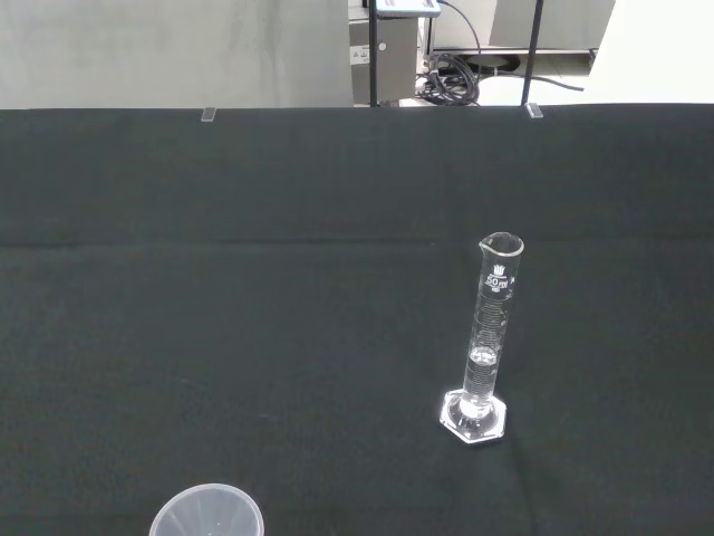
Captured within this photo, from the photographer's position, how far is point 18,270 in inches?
30.04

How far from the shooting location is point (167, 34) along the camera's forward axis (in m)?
1.927

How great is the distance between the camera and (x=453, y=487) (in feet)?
1.834

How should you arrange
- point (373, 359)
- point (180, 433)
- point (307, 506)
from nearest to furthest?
point (307, 506) → point (180, 433) → point (373, 359)

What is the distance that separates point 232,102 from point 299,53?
9.95 inches

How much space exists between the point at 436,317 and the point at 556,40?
8.270 ft

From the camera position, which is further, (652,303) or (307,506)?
(652,303)

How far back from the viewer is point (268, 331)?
693mm

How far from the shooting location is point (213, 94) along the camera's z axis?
6.760 feet

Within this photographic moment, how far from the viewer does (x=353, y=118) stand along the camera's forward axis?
1.037 meters

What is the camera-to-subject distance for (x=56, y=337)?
68.6cm

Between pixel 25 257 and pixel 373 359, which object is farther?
pixel 25 257

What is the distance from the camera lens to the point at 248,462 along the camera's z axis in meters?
0.576

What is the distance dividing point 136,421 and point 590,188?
62.6 centimetres

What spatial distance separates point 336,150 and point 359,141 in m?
0.042

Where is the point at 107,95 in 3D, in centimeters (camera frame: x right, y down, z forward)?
(-73.2, -50.5, 199.5)

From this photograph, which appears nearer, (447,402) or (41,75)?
(447,402)

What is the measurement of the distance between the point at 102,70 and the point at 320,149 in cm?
125.6

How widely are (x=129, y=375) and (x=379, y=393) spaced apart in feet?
0.777

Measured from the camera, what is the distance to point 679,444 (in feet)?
1.946

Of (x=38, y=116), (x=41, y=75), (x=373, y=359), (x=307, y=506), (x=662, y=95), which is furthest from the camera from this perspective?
(x=41, y=75)

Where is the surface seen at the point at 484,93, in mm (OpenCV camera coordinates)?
(499, -705, 2737)

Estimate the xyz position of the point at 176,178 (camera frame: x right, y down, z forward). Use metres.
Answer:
(-0.243, -0.121, 0.908)
